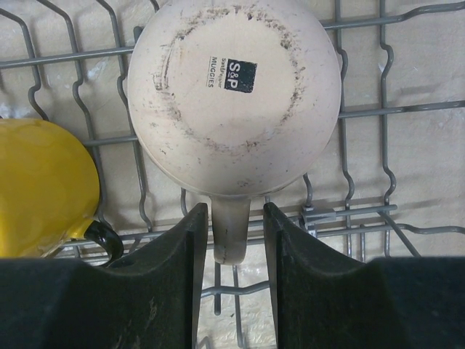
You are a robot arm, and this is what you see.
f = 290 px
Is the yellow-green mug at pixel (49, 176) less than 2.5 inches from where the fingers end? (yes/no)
No
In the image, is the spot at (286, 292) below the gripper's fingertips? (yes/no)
Yes
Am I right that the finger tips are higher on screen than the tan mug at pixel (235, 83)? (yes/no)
No
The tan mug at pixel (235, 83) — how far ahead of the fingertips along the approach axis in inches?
0.3
